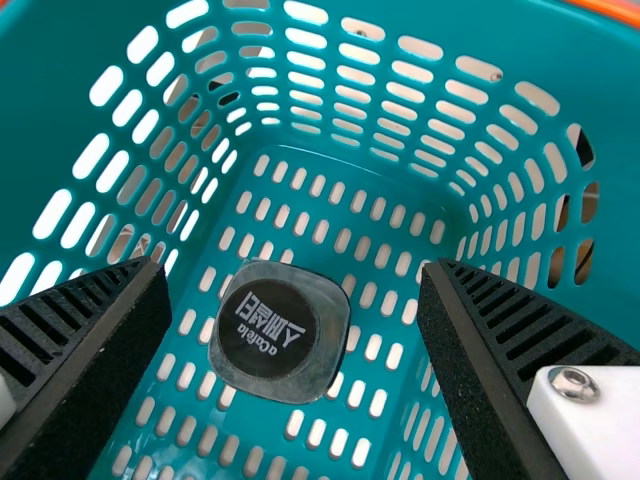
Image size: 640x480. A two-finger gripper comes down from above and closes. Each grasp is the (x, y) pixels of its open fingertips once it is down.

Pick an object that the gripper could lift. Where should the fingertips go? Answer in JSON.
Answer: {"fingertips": [[207, 308], [347, 344]]}

